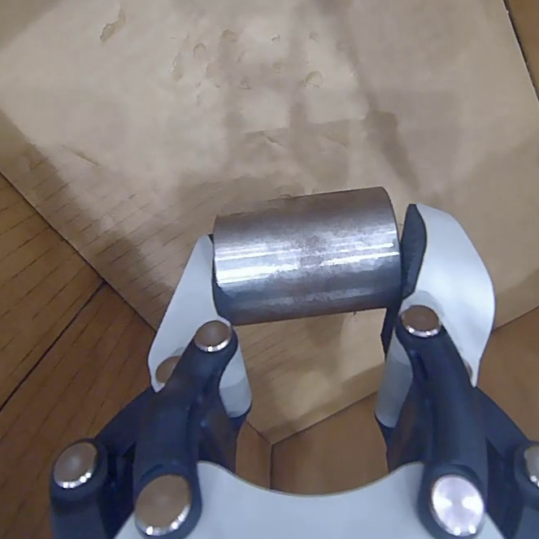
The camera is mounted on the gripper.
Operator: What's the minimum gripper opening that fits around the short steel cylinder?
Robot: about 1.3 inches
Operator: What's your best estimate of how long the short steel cylinder is?
Robot: about 1.9 inches
